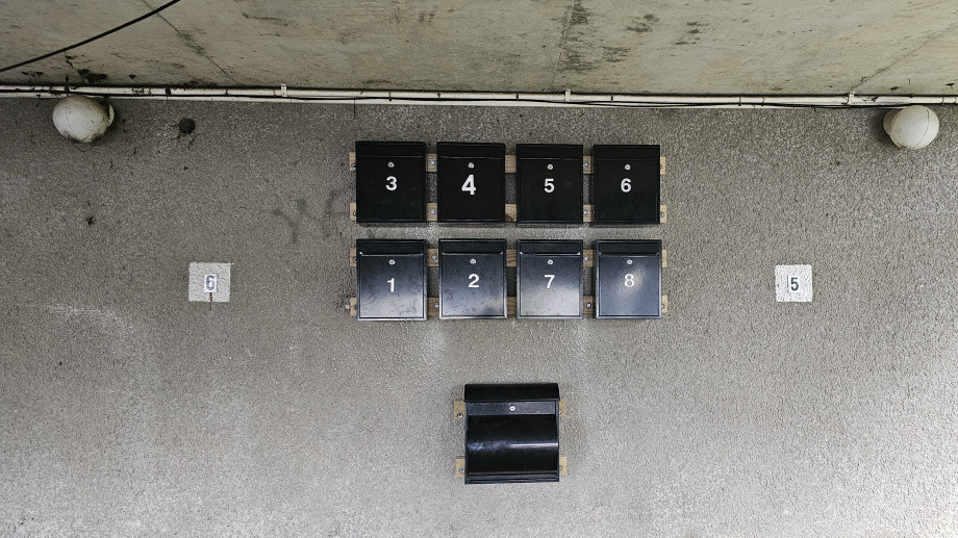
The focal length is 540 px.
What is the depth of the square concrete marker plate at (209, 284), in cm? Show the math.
Edges: (188, 281), (230, 281)
True span ≈ 16.6 cm
Span in pixels = 230 − 188 = 42 px
Distance from the camera = focal length × true span / span in pixels = 540 × 16.6 / 42 = 213.4 cm
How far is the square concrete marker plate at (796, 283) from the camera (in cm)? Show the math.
Edges: (775, 283), (812, 283)
True span ≈ 16.1 cm
Span in pixels = 812 − 775 = 37 px
Distance from the camera = focal length × true span / span in pixels = 540 × 16.1 / 37 = 235.0 cm
